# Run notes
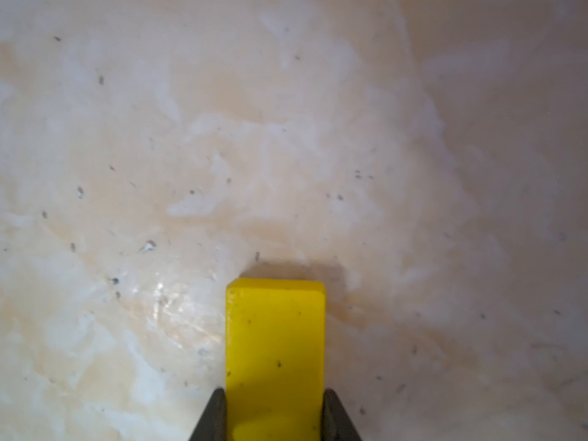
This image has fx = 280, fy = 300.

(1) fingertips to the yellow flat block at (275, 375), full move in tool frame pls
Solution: right 0.004 metres, up 0.015 metres and forward 0.001 metres
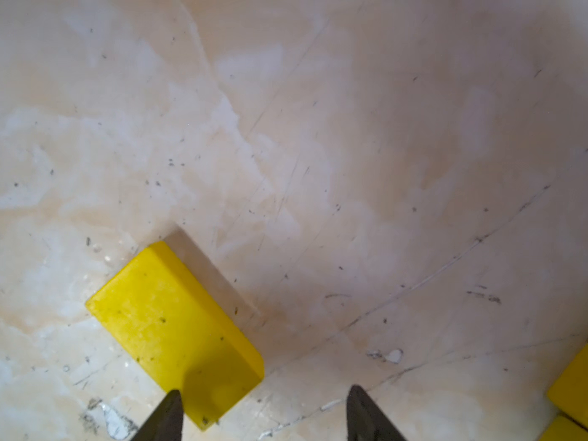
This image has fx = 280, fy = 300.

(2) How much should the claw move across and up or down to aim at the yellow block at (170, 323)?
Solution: left 0.032 metres and up 0.022 metres
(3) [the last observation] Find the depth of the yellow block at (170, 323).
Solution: about 0.099 metres
